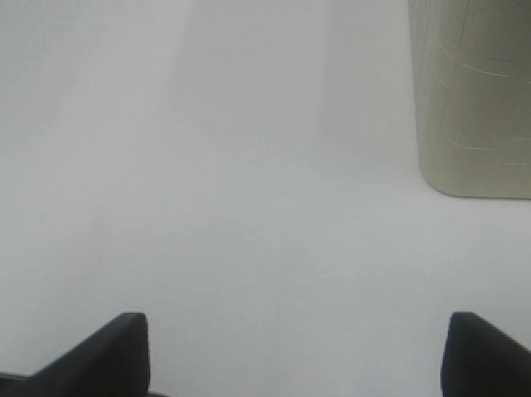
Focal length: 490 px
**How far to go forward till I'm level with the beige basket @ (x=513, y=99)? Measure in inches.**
7.9 in.

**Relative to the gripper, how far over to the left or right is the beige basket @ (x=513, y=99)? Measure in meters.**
Right 0.135 m.

